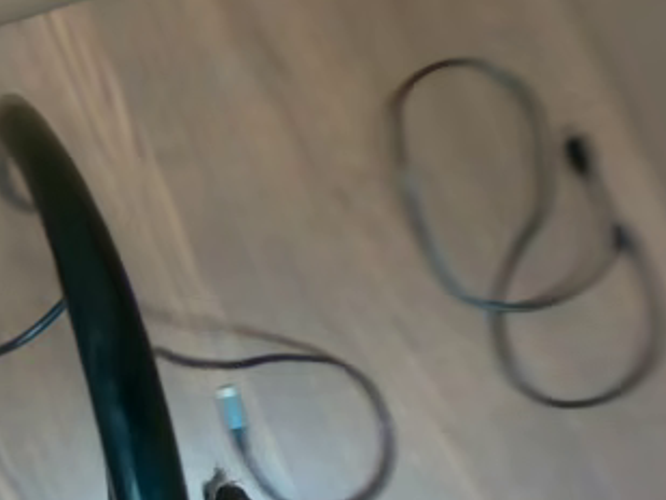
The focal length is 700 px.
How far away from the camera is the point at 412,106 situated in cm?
55.6

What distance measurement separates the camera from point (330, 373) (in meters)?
0.491

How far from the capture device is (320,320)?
49.6 cm

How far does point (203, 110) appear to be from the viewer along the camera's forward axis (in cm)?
50.0

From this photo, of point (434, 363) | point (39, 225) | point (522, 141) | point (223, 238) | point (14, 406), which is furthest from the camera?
point (522, 141)

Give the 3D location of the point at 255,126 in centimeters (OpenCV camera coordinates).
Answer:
(-5.8, -9.0, 51.1)

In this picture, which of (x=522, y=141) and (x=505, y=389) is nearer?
(x=505, y=389)

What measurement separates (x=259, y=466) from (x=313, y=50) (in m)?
0.306

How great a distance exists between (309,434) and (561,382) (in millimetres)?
198

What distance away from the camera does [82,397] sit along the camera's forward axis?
43.1 cm

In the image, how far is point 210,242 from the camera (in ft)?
1.579

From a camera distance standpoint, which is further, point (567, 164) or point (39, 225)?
point (567, 164)

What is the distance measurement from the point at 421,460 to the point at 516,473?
0.238 ft

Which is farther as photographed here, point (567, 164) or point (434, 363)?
point (567, 164)

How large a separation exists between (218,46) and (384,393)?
27.8 cm

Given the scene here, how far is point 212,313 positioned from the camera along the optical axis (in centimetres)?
47.2

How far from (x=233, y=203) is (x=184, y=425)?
6.18 inches

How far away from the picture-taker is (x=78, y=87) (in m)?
0.473

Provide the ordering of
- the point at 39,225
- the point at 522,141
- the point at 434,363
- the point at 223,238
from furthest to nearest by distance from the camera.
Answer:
the point at 522,141
the point at 434,363
the point at 223,238
the point at 39,225

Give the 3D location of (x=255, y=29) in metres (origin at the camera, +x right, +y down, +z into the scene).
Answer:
(-0.060, -0.165, 0.526)

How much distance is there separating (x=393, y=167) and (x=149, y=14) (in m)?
0.212

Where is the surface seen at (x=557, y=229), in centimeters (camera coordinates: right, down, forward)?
(16.8, -1.5, 57.5)

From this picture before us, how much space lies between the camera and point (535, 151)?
22.97 inches
